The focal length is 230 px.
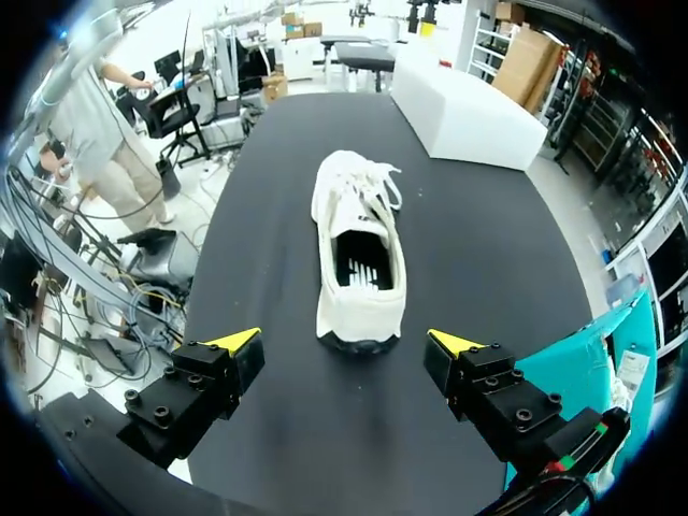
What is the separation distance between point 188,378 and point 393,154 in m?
0.46

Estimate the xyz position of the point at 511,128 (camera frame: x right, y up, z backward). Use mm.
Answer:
(348, 263, -330)

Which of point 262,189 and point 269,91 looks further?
point 269,91

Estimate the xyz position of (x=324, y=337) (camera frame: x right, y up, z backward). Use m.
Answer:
(-0.023, -0.090, -0.235)

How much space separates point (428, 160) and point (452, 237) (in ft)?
0.63

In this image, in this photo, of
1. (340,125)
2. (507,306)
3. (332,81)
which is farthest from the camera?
(332,81)

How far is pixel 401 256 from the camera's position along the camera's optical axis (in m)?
0.20

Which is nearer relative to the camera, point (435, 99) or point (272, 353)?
point (272, 353)

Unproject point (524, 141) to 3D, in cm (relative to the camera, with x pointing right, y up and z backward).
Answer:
(40.6, 25.6, -35.1)

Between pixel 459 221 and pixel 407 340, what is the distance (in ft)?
0.68

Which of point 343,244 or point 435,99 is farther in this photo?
point 435,99

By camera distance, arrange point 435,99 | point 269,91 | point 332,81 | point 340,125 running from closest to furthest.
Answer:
point 435,99 < point 340,125 < point 269,91 < point 332,81

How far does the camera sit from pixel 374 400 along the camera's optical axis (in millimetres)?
204

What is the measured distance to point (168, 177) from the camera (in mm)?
1280

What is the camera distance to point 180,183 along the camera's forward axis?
4.940 ft

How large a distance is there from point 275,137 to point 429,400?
0.56 m

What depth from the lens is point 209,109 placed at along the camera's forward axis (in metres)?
1.54

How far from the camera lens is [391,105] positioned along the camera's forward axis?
55.9 cm

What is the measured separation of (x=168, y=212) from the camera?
4.276 feet

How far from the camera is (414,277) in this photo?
0.921ft

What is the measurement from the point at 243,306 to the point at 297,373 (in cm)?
10.5

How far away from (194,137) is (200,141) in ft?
1.53

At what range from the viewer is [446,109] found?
1.039 ft
